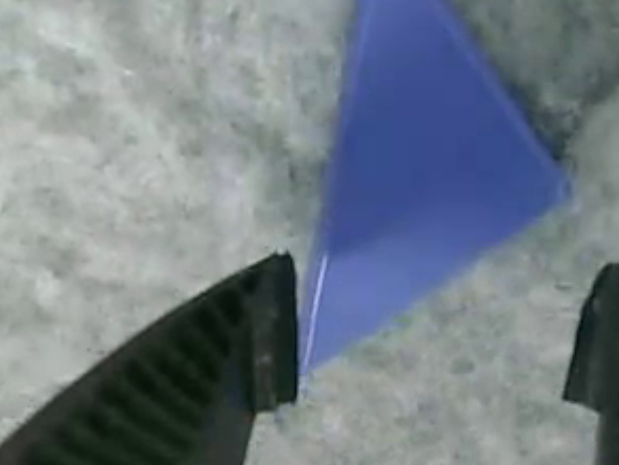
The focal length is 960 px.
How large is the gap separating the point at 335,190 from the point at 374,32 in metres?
0.02

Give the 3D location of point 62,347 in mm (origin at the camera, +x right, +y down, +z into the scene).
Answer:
(-40, 18, 159)

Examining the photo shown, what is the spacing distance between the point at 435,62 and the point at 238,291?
1.58 inches

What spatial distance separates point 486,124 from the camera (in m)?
0.13

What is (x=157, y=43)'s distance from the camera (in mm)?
132

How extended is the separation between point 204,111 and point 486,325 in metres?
0.06

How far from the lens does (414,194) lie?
13.7 cm

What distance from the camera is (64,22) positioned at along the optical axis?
0.430 feet

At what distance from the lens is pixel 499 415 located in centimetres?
16.1

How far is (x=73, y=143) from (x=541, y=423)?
0.09 meters

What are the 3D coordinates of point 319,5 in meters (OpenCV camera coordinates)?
(0.001, -0.031, 0.128)

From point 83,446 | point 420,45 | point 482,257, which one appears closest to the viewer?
point 83,446

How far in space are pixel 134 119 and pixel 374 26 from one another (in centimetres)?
3.8

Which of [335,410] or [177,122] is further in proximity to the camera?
[335,410]

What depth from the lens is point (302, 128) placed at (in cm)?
13.8

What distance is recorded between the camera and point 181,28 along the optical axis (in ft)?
0.43

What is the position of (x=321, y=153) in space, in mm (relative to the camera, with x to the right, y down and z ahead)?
(2, -11, 140)

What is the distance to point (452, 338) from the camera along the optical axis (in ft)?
0.51

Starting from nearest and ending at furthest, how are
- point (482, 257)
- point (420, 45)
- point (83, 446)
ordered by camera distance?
1. point (83, 446)
2. point (420, 45)
3. point (482, 257)

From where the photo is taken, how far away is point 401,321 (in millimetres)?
153

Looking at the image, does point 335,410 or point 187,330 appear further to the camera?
point 335,410

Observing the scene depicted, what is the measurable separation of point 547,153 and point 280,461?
0.07 m

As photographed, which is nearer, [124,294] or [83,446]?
[83,446]
